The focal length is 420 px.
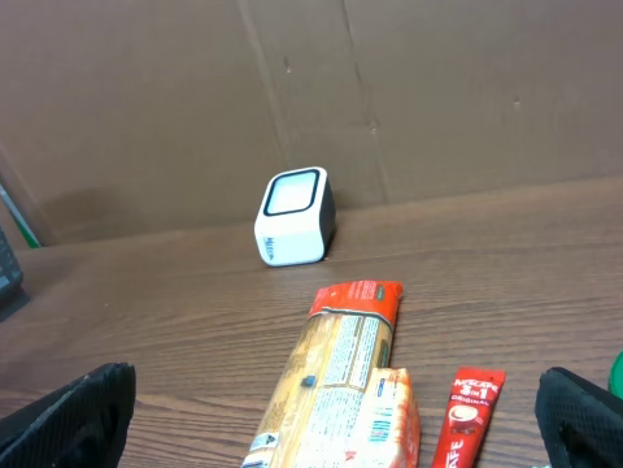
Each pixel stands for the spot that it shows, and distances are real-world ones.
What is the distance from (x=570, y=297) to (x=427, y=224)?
0.720 feet

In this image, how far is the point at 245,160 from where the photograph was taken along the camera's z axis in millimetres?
700

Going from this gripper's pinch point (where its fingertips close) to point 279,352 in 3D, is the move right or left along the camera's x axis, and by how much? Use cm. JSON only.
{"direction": "left", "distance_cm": 3.5}

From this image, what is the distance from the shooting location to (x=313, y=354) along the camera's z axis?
33.3 cm

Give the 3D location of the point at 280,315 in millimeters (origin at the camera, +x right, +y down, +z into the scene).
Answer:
(-32, 87, 456)

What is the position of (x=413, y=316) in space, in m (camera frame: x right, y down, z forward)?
(0.096, 0.077, 0.389)

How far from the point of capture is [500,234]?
470 mm

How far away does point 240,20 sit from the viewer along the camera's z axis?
589mm

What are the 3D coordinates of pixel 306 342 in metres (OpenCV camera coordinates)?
(-0.003, 0.089, 0.349)

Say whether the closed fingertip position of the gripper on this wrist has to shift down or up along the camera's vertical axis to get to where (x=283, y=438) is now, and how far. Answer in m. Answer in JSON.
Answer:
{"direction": "down", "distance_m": 0.096}

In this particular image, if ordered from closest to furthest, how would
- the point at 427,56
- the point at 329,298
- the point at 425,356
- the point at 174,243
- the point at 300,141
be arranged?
the point at 425,356, the point at 329,298, the point at 427,56, the point at 300,141, the point at 174,243

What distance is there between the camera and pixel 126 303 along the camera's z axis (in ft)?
1.933

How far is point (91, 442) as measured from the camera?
3.31 inches

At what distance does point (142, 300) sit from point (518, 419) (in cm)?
48.4

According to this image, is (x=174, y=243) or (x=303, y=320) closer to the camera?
(x=303, y=320)

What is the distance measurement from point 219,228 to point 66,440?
689 millimetres

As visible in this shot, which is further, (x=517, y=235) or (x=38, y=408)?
(x=517, y=235)

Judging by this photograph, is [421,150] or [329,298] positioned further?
[421,150]

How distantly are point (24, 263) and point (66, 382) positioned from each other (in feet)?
1.826

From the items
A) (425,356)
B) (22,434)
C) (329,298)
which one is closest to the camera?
(22,434)

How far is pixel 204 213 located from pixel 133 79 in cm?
25.0

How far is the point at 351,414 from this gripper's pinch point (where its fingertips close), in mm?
189

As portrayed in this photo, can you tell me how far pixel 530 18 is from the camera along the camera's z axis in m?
0.470

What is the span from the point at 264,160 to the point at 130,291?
28.1 centimetres

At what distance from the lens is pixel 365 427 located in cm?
23.8

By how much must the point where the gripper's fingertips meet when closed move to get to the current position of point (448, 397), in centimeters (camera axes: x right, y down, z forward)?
(9.4, 8.4, 20.4)

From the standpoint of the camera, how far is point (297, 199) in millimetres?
552
